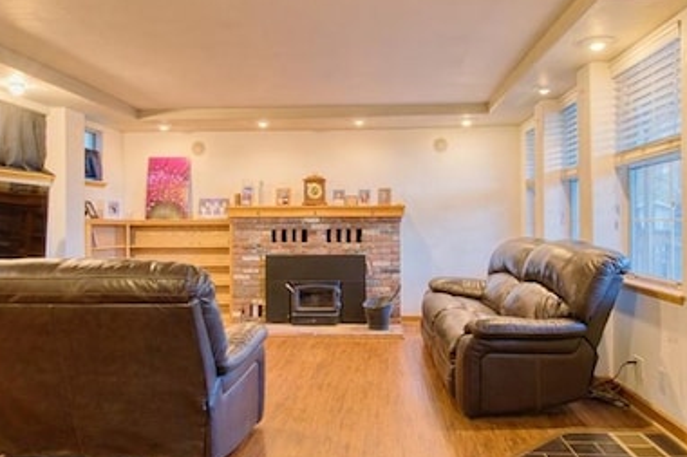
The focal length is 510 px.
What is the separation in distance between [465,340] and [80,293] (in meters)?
2.14

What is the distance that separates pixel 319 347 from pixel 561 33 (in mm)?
3436

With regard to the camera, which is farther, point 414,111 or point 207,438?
point 414,111

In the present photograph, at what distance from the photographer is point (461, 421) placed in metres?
3.11

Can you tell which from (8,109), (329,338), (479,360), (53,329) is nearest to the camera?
(53,329)

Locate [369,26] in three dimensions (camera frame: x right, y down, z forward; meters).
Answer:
(0.17, -1.29, 3.26)

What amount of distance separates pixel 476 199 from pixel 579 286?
10.5ft

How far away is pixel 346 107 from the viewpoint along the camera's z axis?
5499 millimetres

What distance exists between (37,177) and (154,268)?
10.9 ft

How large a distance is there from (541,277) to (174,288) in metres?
2.70

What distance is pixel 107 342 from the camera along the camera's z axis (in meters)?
2.24

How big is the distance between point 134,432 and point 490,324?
2000 mm

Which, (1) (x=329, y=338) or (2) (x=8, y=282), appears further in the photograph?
(1) (x=329, y=338)

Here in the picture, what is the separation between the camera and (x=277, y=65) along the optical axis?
4087 mm

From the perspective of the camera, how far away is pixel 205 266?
6460 mm

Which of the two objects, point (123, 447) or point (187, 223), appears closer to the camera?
point (123, 447)

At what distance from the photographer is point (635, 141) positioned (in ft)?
11.3

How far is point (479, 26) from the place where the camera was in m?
3.28

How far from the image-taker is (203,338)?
226 cm

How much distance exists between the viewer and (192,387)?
2.30 metres

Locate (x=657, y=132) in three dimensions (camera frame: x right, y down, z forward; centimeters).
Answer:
(197, -60, 319)

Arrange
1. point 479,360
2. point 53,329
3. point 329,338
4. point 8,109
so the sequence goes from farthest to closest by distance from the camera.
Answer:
point 329,338 → point 8,109 → point 479,360 → point 53,329

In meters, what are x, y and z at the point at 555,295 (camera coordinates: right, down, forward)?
(1.42, 0.45, 3.41)
